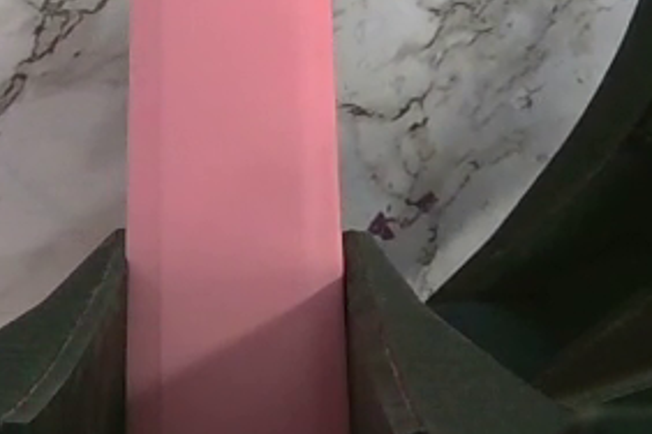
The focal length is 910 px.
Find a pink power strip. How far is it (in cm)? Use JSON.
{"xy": [239, 398], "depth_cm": 11.9}
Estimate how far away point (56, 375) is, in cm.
8.8
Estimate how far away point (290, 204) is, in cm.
12.6
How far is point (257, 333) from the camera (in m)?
0.121
